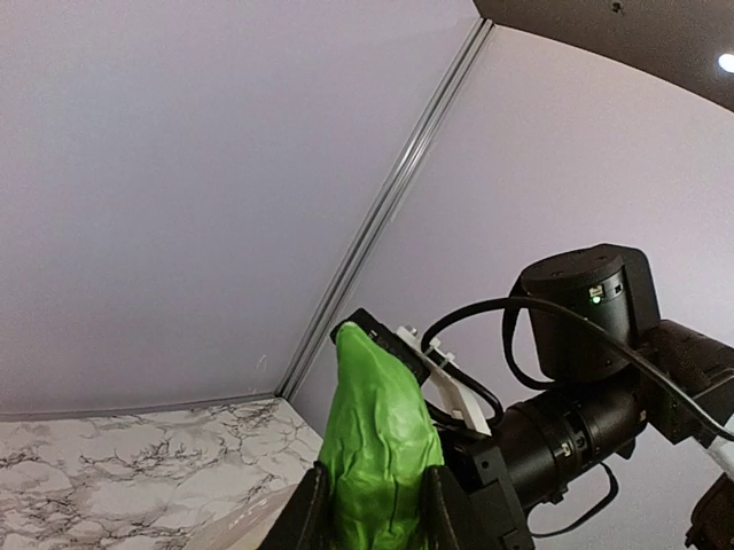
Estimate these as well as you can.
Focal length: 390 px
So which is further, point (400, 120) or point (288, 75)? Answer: point (400, 120)
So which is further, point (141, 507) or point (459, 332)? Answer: point (459, 332)
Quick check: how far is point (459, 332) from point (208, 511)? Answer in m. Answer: 0.501
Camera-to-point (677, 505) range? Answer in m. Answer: 0.431
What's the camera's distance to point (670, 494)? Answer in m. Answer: 0.443
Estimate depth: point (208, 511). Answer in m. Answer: 0.434
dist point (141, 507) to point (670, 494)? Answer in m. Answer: 0.791
